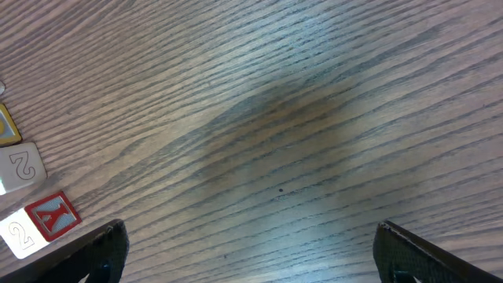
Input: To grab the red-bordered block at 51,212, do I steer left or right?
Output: Pretty sure it's left.
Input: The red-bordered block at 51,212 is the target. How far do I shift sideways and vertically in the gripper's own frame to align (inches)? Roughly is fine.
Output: You'd move 6 inches left and 2 inches down.
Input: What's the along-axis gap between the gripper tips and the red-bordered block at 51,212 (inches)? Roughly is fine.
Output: 3 inches forward.
